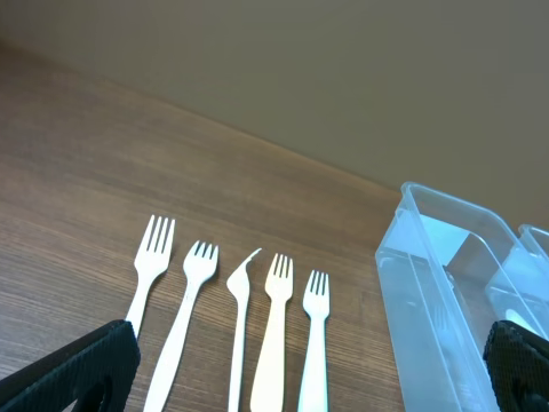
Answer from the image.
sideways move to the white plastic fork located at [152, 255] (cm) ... left 14.2
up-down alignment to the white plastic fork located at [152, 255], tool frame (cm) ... down 10.8
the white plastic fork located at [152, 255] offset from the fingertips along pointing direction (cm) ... 20.0
